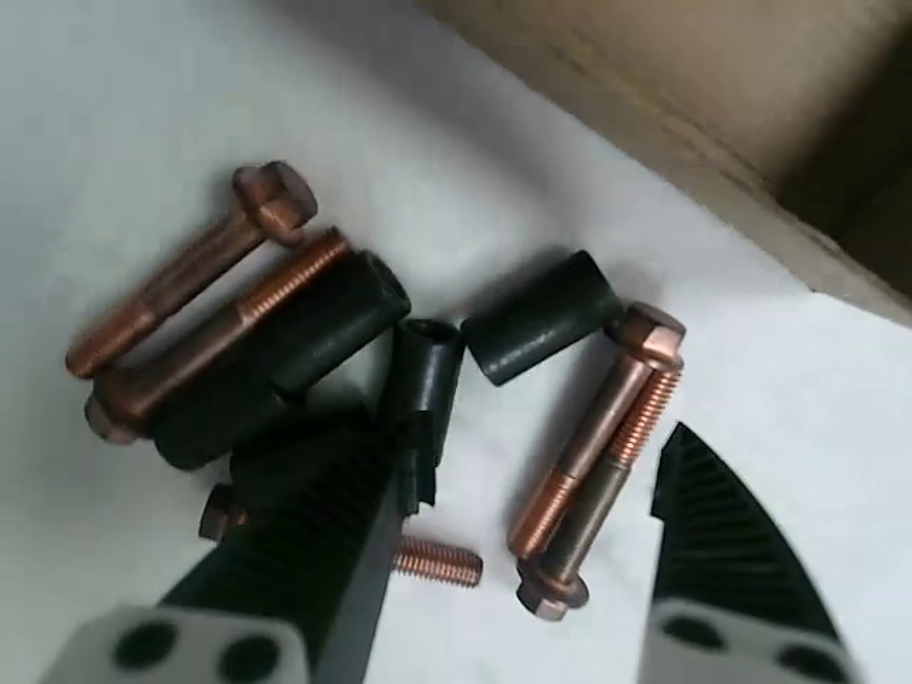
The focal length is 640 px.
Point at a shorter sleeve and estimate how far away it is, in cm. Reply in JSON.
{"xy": [542, 317], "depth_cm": 13.7}
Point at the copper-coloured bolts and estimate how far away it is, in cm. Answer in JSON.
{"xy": [593, 428], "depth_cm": 15.3}
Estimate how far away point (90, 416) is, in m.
0.149
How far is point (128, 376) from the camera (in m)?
0.148
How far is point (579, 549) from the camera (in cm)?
16.0
